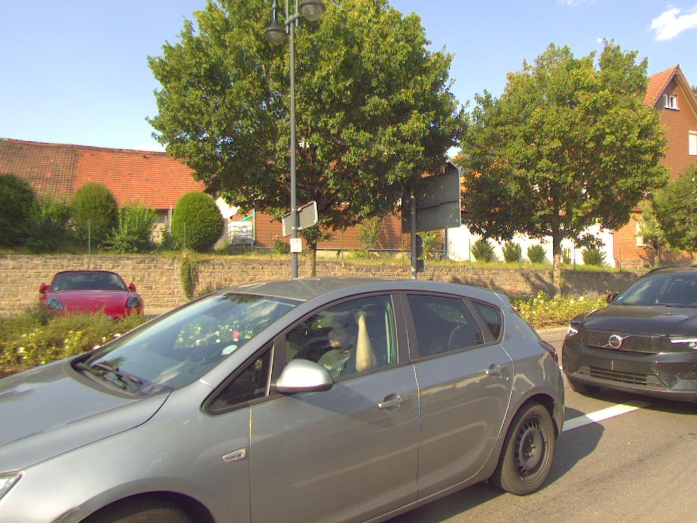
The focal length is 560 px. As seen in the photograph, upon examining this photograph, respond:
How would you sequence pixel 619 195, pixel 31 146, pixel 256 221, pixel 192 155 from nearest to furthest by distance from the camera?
pixel 192 155
pixel 619 195
pixel 256 221
pixel 31 146

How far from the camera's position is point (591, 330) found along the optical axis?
644 centimetres

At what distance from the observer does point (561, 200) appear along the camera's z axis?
17898 millimetres

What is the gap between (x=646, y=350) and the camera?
232 inches

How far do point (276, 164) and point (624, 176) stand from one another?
35.5 feet

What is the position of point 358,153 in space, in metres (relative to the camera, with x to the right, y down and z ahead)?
(0.22, -2.17, 11.74)

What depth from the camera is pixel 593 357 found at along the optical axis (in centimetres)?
617

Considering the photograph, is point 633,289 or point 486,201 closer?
point 633,289

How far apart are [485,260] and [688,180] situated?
972 centimetres

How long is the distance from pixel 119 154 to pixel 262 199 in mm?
31563

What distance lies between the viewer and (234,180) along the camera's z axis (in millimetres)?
15262

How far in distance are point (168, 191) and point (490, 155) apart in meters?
27.3

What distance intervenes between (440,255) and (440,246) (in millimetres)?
479

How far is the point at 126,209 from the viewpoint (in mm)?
21979

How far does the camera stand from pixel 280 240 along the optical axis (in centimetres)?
2646

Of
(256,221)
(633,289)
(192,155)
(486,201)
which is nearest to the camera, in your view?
(633,289)

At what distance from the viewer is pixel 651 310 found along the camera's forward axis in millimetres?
6222

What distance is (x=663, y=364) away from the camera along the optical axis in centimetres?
566

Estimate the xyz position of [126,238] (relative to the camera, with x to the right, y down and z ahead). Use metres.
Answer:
(-8.41, -0.85, 21.72)

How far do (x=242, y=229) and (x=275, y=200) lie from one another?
10.6 m

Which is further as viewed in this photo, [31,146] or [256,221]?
[31,146]

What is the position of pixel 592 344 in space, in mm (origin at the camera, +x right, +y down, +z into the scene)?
(2800, 911, 6326)
